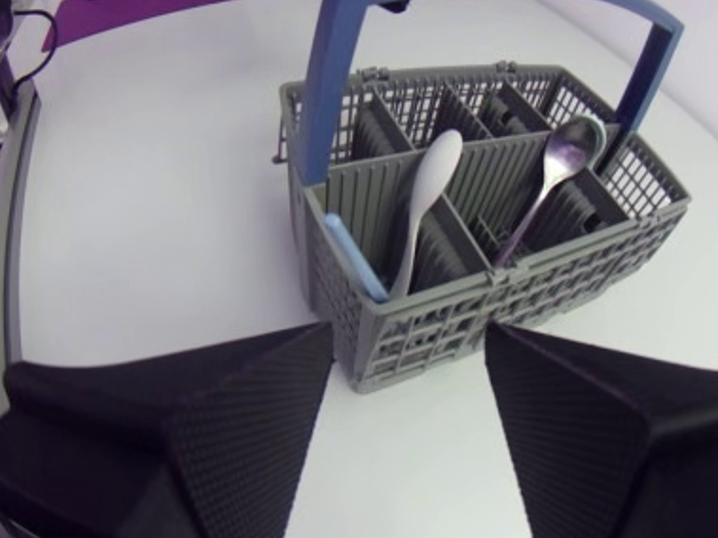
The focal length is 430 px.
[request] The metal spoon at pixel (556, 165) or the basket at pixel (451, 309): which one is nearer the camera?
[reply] the basket
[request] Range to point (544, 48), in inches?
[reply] 21.8 inches
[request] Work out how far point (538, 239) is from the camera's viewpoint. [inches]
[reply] 10.4 inches
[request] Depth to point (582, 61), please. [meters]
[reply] 0.551 meters
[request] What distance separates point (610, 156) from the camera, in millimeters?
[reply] 251 millimeters
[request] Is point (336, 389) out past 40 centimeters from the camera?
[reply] no
